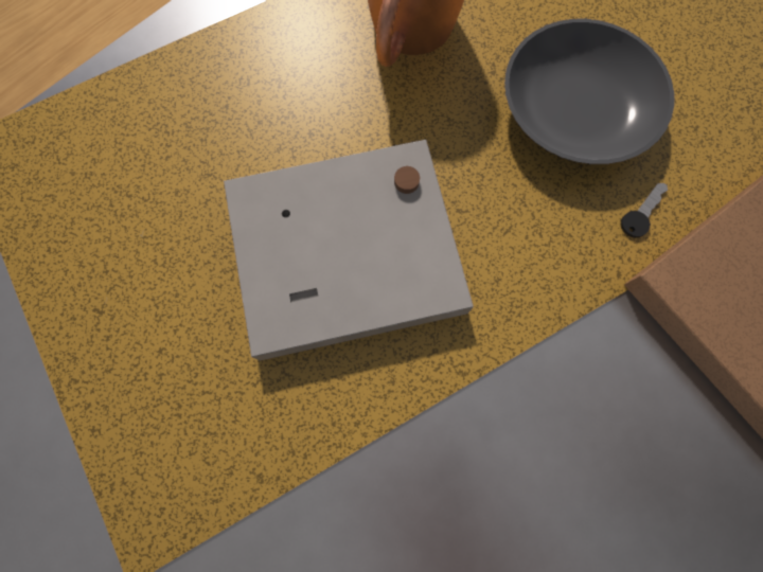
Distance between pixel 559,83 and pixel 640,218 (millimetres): 116
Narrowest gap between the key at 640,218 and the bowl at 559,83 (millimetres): 29
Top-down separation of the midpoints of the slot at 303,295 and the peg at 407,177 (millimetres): 100
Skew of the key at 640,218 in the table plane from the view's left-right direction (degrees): 59
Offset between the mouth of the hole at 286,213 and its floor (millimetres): 8
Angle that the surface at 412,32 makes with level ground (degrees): 83
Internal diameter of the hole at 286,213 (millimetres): 6
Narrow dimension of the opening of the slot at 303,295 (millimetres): 6
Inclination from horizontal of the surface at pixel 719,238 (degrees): 0
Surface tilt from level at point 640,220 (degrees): 0
